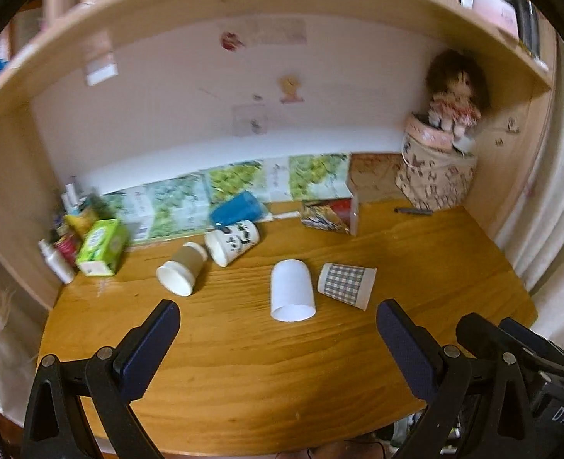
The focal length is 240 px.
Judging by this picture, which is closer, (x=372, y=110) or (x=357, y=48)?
(x=357, y=48)

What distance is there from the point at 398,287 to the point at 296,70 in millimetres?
472

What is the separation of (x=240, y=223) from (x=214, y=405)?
329mm

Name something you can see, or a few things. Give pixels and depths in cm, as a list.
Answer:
- plain white cup (291, 290): 35.0 cm
- checked paper cup (347, 284): 35.1 cm
- green carton (102, 248): 41.0 cm
- wooden desk (260, 381): 29.6 cm
- blue cup (235, 209): 48.6 cm
- brown-sleeved paper cup (181, 271): 37.2 cm

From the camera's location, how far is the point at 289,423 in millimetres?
248

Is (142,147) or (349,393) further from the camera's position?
(142,147)

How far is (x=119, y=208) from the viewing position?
21.23 inches

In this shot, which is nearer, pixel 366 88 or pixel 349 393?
pixel 349 393

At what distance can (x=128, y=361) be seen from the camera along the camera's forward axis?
0.061m

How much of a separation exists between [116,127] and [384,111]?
0.630 m

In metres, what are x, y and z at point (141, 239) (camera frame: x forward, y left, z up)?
(0.513, 0.346, -0.025)

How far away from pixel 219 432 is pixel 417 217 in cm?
61.4

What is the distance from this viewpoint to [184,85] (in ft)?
1.270

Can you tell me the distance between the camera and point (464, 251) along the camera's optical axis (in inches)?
17.60

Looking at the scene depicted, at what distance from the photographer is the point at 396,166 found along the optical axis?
0.615 meters

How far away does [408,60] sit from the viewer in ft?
1.315

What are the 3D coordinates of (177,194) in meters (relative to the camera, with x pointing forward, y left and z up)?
(0.556, 0.263, 0.090)

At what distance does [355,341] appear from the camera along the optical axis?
33.5 cm
